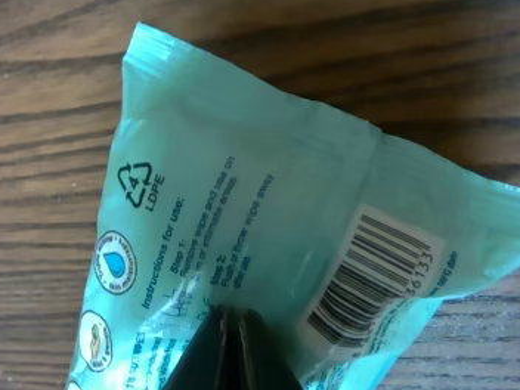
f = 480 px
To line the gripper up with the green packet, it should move 0.4 in to the right and 1.0 in up.
